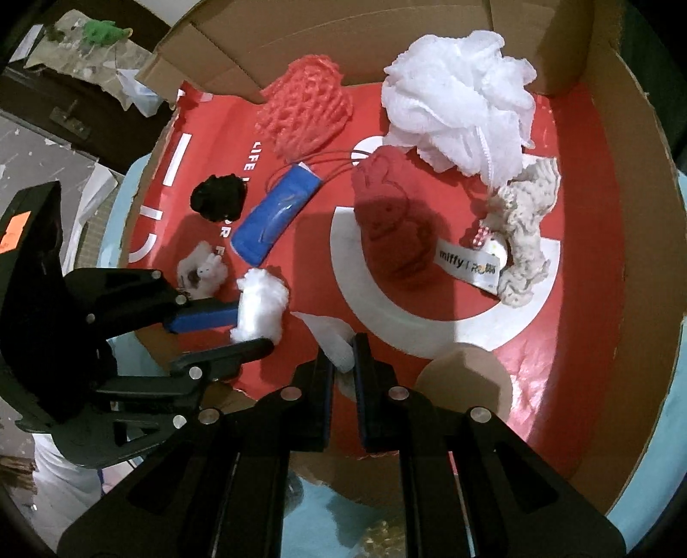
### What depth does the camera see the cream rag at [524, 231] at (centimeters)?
The camera is 8.7 cm from the cream rag at [524, 231].

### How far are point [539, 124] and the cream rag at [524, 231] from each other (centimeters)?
That's roughly 10.4 cm.

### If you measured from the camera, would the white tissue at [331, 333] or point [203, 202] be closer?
The white tissue at [331, 333] is nearer the lens.

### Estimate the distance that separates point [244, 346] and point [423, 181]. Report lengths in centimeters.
Estimated: 13.8 cm.

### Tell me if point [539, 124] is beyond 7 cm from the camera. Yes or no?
Yes

